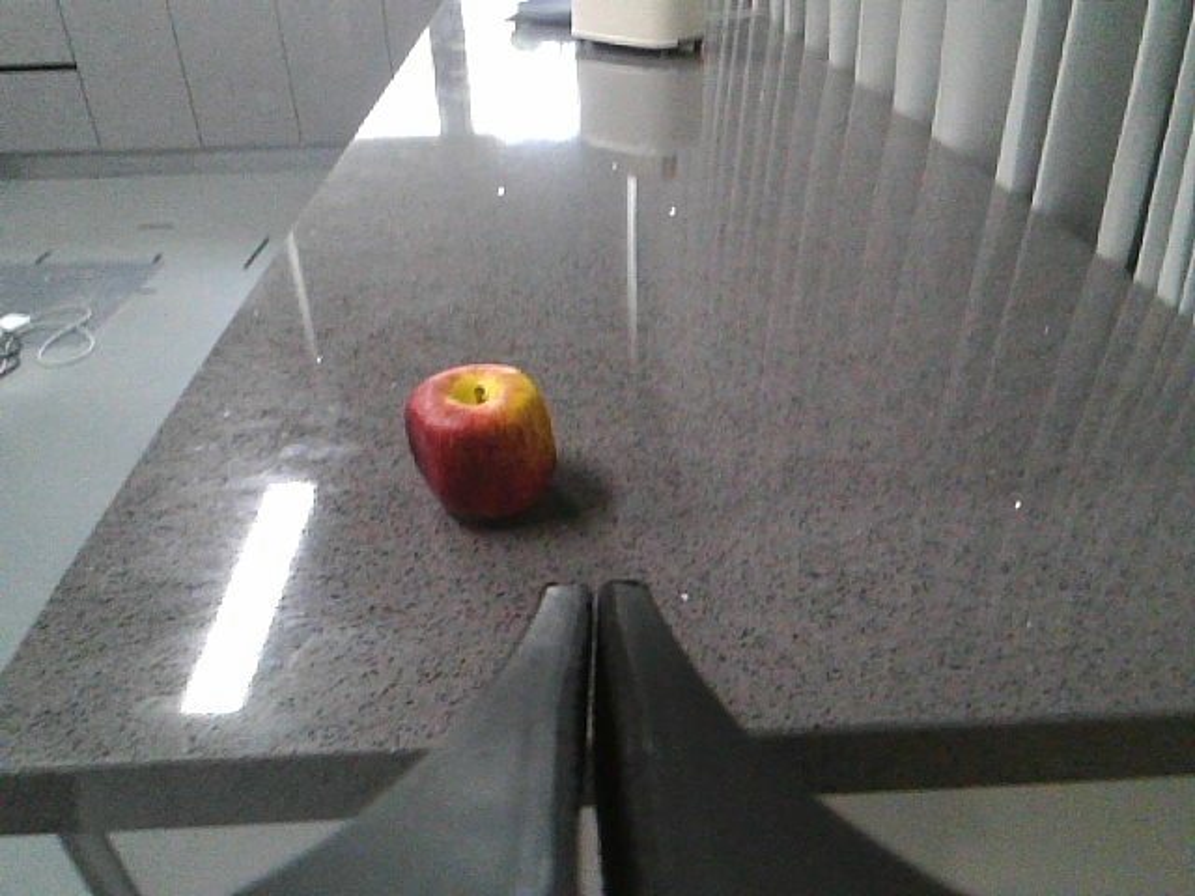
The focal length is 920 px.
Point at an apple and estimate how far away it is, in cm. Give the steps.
Location: (478, 424)
Opposite edges: (463, 366), (501, 518)
Span in the image = √((501 − 463)² + (518 − 366)²) = 157 px
True span ≈ 7.6 cm
Depth = focal length × true span / span in the image = 920 × 7.6 / 157 = 44.5 cm
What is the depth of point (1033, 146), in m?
0.83
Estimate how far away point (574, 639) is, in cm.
10.2
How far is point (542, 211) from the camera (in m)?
0.83
